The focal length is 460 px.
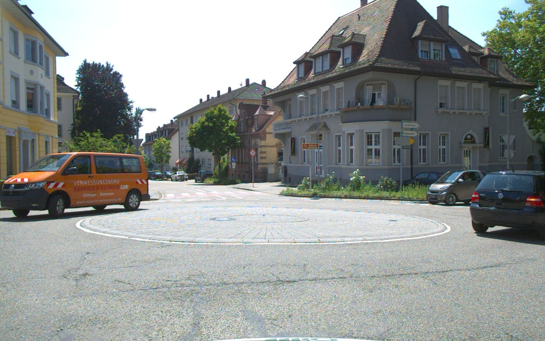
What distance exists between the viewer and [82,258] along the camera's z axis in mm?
7401

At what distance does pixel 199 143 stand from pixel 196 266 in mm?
48040

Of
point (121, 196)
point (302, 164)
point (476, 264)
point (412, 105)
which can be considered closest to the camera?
point (476, 264)

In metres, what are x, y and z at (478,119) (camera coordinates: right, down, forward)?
(16.04, -3.68, 36.45)

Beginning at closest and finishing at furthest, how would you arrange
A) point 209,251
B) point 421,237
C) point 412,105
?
point 209,251 < point 421,237 < point 412,105

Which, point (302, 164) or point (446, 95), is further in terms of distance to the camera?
point (302, 164)

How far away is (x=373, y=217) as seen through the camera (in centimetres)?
1414

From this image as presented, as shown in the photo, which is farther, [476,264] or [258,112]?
[258,112]

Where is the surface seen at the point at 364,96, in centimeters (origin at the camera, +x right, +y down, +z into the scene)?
(641, -498, 3359)

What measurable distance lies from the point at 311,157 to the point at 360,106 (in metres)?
8.28

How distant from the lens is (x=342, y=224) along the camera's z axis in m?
12.0

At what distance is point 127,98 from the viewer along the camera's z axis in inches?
2184

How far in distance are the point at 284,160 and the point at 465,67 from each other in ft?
61.7

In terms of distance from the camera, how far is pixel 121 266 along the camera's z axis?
6.72 m

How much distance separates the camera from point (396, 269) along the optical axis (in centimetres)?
663

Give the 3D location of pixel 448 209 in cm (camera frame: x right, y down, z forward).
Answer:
(673, 154, 1798)

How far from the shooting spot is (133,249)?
7.90 m

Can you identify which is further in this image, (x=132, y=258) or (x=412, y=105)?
(x=412, y=105)

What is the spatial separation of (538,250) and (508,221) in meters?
1.32

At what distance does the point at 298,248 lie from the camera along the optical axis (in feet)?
26.3

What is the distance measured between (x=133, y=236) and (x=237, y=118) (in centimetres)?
5172

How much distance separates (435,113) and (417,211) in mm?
19437

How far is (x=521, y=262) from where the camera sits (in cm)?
731
